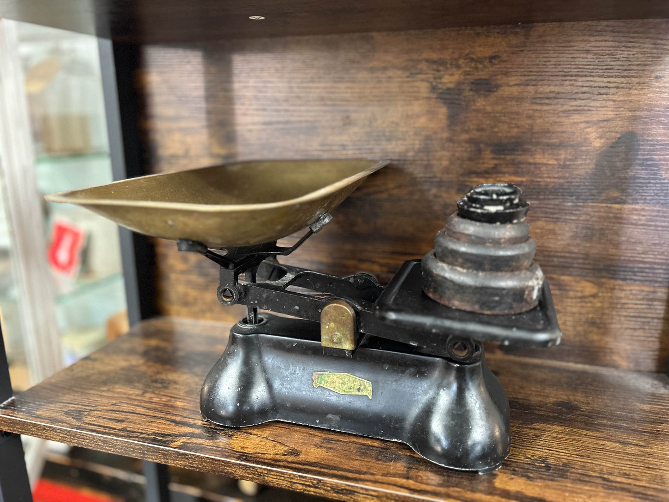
- Give me the range from the camera to the vintage balance scale. A rough figure will do.
- ~21 inches
- If I drew a straight line from the vintage balance scale located at (x=352, y=317) to the black cast iron base located at (x=371, y=401), how long would it be? A rough figure will do.
- ~3 inches
- How far is the brass label plaque from me, looking through this camera? A rough figure will do.
- ~21 inches
- What's the biggest dimension of the brass label plaque? A rough figure will do.
- ~2 inches
